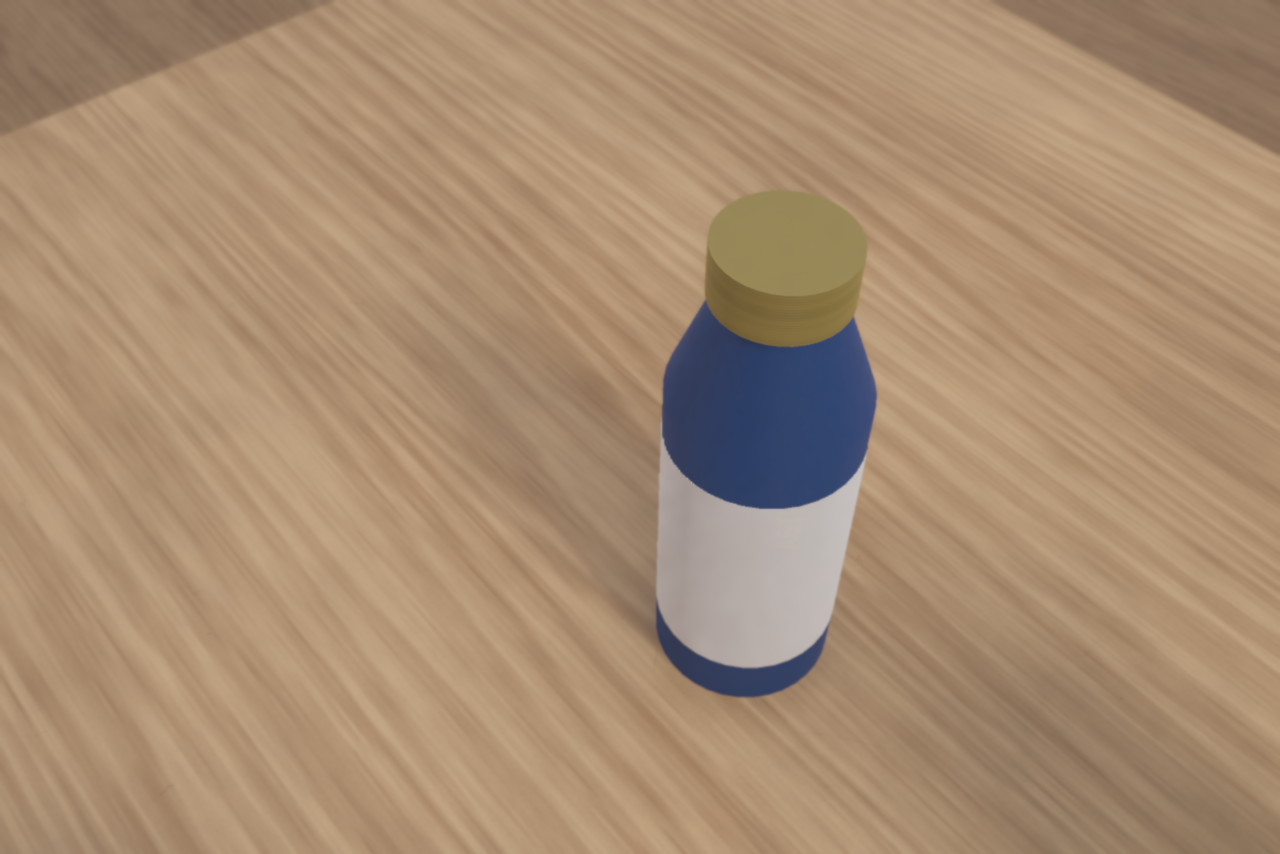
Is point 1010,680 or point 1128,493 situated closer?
point 1010,680

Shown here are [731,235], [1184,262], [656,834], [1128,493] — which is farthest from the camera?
[1184,262]

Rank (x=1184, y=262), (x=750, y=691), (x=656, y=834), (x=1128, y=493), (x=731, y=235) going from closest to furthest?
1. (x=731, y=235)
2. (x=656, y=834)
3. (x=750, y=691)
4. (x=1128, y=493)
5. (x=1184, y=262)

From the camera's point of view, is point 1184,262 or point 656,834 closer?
point 656,834

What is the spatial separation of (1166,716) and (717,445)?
0.494ft

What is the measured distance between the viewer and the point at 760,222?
0.810 ft

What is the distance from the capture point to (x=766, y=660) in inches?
12.42

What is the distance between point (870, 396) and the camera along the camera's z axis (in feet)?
0.875

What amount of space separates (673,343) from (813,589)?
0.433 ft

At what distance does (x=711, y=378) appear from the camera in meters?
0.256

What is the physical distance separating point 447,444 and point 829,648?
12.6cm

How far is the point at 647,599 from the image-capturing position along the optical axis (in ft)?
1.141

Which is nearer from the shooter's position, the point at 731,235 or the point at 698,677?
the point at 731,235

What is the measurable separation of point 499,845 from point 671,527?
0.085 metres

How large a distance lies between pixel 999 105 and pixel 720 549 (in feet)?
0.935

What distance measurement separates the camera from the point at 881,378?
401mm

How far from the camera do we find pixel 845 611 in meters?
0.346

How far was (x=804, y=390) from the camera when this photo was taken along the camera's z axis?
25.1 cm

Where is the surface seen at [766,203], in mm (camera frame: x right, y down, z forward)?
(24, -43, 251)

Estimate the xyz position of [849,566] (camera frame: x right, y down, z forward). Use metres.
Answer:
(0.057, 0.038, 0.355)

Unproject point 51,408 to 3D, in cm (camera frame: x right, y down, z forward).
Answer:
(-17.7, -0.6, 39.1)

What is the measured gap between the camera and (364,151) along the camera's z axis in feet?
1.554

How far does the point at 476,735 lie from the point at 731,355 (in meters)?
0.128
